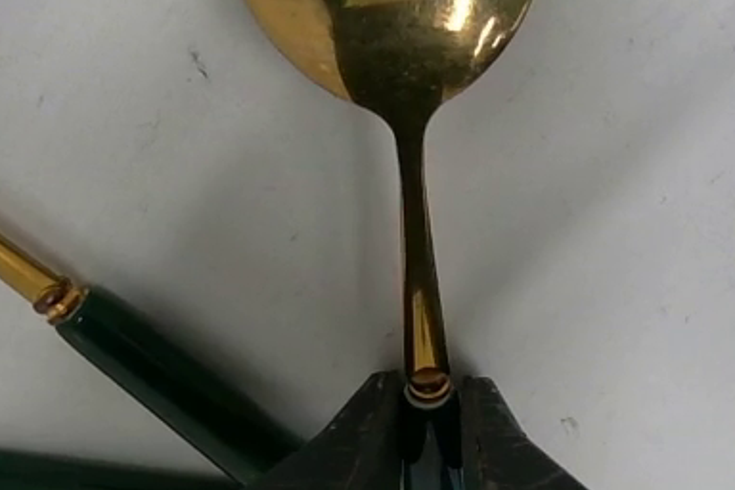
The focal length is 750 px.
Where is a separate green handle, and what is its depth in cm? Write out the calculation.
Location: (115, 337)
Edge pixels: (155, 413), (196, 362)
Span in pixels = √((196 − 155)² + (413 − 362)²) = 65 px
Physical span ≈ 1.2 cm
Distance = focal length × physical span / span in pixels = 750 × 1.2 / 65 = 13.8 cm
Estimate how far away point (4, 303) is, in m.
0.130
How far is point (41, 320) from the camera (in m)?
0.133
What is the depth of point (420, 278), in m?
0.121
